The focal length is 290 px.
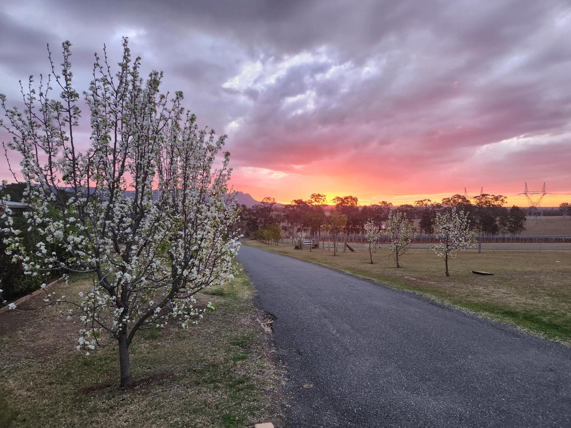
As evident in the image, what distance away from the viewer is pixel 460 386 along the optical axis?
5.98m

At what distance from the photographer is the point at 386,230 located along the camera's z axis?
2989 centimetres

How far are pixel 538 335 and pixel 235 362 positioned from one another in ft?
30.0

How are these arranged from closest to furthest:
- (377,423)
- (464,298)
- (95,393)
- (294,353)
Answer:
1. (377,423)
2. (95,393)
3. (294,353)
4. (464,298)

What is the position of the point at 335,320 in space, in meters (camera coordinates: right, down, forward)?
(1.76, 3.77, 10.26)

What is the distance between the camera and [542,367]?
6.77 meters

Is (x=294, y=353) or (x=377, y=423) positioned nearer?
(x=377, y=423)

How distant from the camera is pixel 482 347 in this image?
26.0ft

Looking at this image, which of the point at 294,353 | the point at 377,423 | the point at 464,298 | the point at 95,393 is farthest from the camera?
the point at 464,298

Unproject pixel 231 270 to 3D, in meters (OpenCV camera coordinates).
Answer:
(-1.23, 1.27, 6.55)

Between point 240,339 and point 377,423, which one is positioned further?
point 240,339

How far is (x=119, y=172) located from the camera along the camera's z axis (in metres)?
5.44

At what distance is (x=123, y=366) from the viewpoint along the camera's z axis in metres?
6.09

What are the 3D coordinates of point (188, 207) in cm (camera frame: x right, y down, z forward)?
(-200, -14, 595)

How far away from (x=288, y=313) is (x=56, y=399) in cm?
719

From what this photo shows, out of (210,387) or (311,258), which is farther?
(311,258)

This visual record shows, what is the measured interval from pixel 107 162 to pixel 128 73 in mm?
1748

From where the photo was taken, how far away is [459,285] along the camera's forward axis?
16109 millimetres

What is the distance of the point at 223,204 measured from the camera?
244 inches

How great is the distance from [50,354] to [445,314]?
1258 centimetres

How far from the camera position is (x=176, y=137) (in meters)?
6.08

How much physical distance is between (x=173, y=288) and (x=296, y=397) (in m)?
3.25

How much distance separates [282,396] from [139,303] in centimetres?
363
